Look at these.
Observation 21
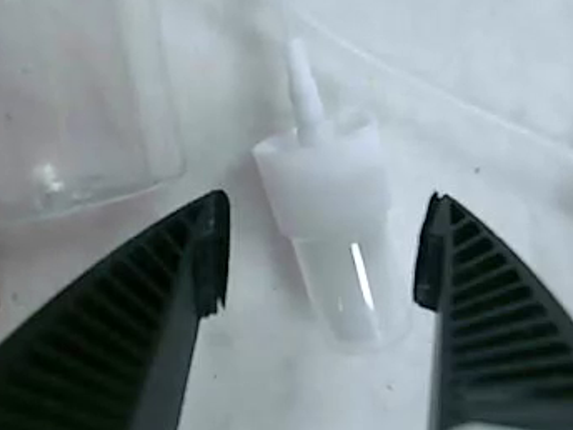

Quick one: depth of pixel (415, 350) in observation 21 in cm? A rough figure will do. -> 16 centimeters
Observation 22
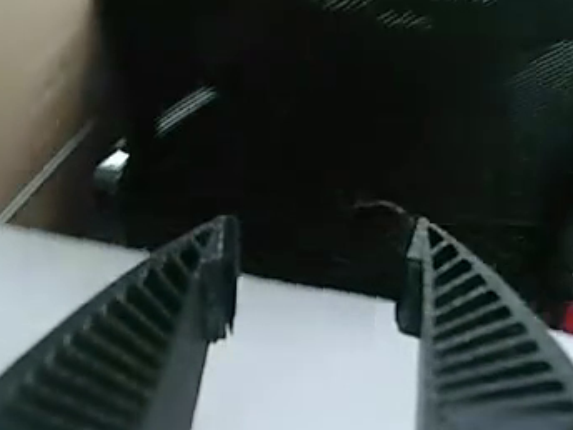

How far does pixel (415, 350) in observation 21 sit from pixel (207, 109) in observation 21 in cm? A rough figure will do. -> 7 centimeters
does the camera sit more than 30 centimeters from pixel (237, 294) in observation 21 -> nope
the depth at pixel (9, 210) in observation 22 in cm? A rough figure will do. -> 139 centimeters
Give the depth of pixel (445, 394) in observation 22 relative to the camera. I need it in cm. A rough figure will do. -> 9 centimeters
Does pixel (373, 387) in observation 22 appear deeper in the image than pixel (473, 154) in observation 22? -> nope
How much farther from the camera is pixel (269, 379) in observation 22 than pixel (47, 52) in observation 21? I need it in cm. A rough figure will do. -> 29 centimeters
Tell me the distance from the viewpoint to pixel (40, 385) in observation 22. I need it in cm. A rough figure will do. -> 10 centimeters
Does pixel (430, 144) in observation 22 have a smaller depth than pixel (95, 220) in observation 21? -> nope
